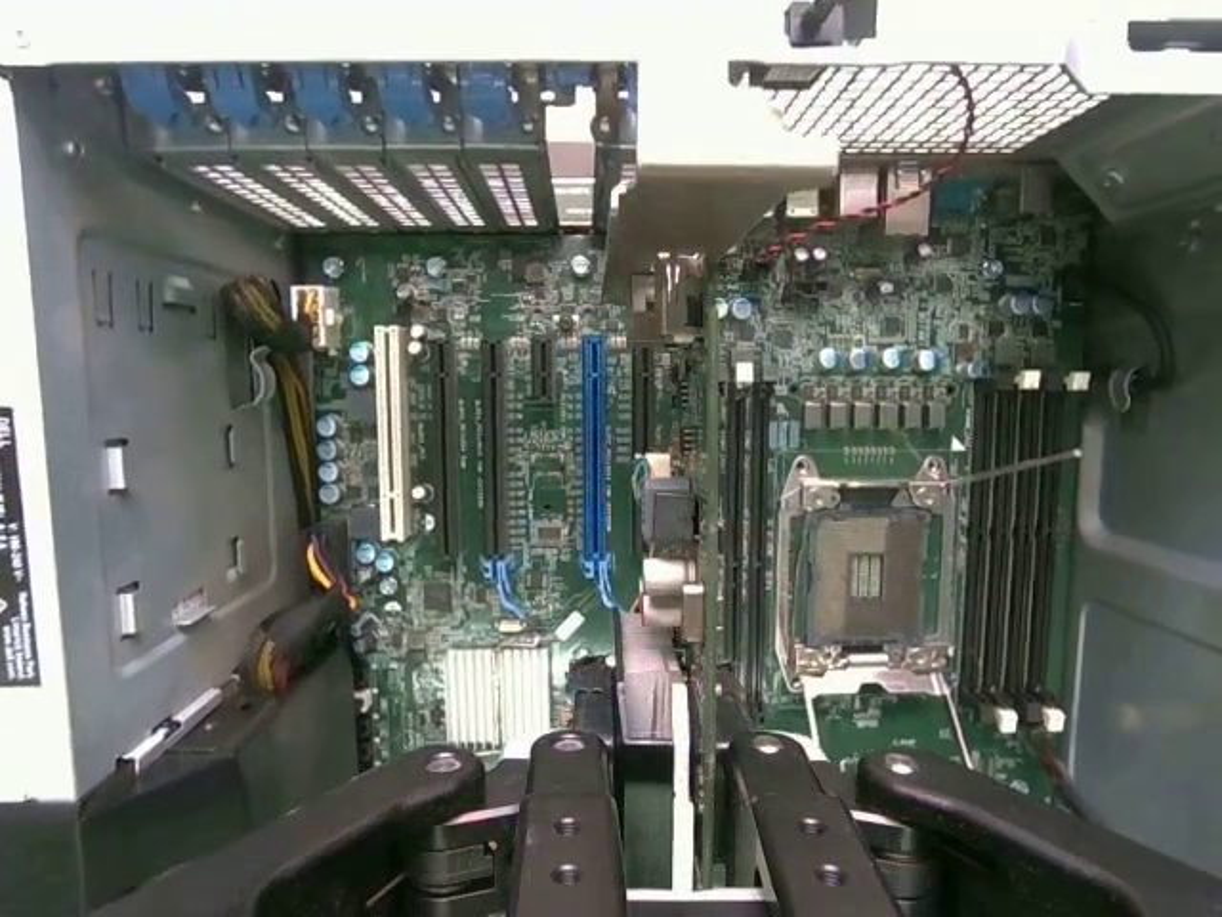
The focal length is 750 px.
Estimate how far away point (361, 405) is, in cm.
30.5
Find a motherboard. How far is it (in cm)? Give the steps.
Location: (510, 428)
Endpoints: (318, 453), (1071, 486)
Apparent size = √((1071 − 318)² + (486 − 453)²) = 754 px
True size ≈ 31.8 cm
Distance = focal length × true size / apparent size = 750 × 31.8 / 754 = 31.6 cm
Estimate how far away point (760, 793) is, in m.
0.094
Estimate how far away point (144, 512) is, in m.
0.205
